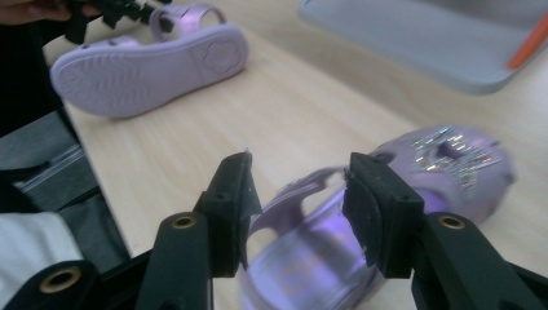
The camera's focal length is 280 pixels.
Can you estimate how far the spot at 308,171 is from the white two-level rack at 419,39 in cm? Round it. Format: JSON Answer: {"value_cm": 18}
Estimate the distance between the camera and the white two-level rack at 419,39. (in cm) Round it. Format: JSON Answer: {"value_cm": 27}
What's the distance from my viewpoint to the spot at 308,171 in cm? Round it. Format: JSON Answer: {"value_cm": 21}
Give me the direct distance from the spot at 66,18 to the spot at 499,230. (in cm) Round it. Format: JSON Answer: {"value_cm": 48}
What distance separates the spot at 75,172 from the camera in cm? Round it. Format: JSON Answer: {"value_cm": 111}
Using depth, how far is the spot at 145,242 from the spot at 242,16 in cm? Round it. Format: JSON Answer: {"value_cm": 31}
